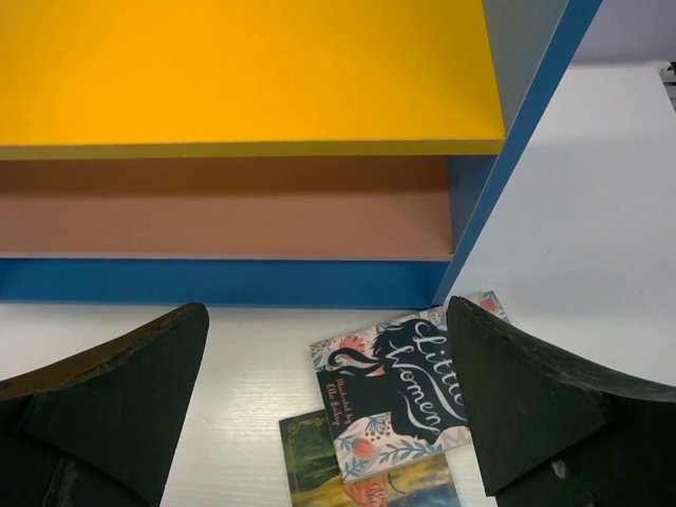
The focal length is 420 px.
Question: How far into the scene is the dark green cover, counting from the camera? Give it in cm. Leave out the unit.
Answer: 38.3

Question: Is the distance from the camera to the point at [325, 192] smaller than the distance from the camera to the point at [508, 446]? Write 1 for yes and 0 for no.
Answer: 0

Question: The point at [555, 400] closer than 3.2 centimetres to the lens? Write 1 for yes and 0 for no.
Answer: 0

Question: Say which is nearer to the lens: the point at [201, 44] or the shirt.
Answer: Can't see any shirt.

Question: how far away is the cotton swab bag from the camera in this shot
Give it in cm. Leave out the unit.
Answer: Not in the image.

